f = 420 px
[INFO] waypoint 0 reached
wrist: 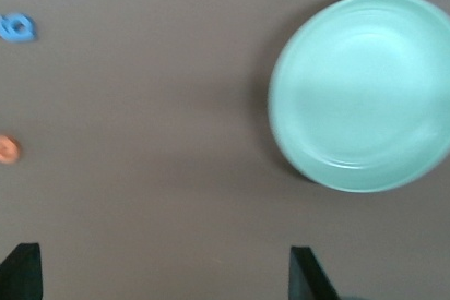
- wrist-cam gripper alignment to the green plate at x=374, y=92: 7.5 in to the right / 1.5 in up
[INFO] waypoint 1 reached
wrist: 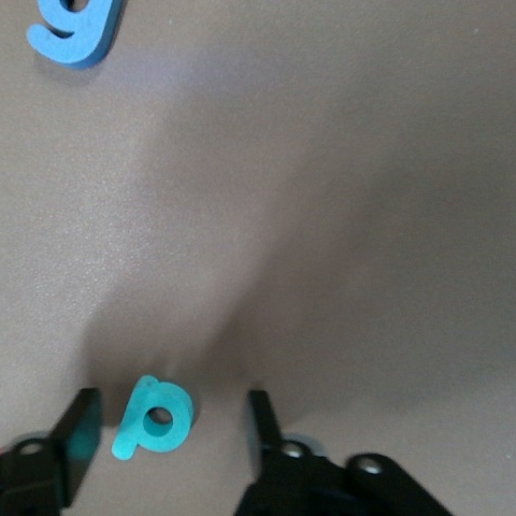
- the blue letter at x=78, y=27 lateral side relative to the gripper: left
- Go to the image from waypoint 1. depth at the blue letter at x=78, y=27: 5.1 in
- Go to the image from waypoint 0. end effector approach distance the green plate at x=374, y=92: 10.4 in
